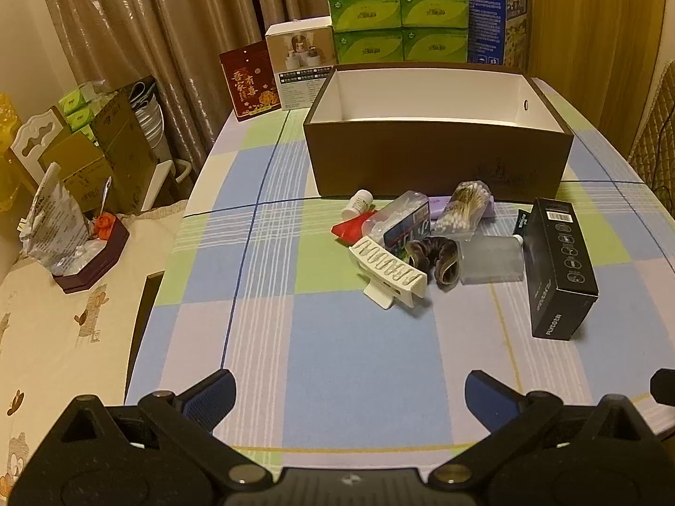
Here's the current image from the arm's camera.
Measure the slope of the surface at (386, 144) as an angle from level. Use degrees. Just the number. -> 89
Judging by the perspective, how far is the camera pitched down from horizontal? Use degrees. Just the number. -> 46
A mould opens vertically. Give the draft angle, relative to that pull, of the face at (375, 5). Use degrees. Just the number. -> 6
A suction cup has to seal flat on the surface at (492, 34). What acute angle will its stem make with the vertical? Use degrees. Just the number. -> 88
